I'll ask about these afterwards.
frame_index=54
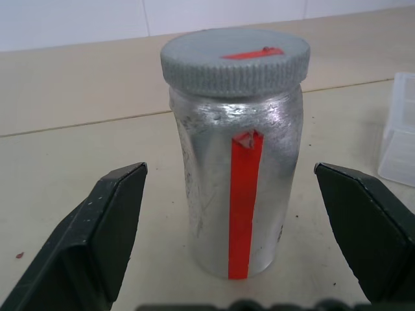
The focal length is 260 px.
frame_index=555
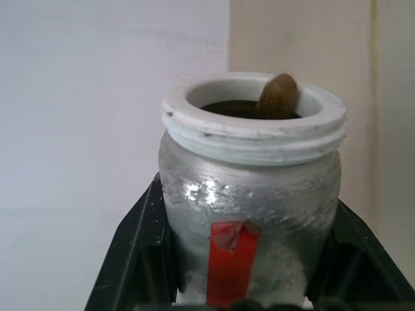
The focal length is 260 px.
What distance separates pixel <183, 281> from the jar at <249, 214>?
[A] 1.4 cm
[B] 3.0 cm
B
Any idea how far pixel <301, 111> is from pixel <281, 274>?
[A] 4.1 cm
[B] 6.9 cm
A
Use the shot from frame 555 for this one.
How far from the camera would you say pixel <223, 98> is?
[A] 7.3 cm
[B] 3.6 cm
A
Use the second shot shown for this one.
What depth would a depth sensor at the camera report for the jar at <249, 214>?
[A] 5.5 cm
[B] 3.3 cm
A
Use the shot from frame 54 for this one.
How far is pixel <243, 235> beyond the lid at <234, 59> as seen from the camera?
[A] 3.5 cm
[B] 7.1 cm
A
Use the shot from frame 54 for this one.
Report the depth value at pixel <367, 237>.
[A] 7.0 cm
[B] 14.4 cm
A
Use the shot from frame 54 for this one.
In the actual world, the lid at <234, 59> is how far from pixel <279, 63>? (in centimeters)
1.2 cm.
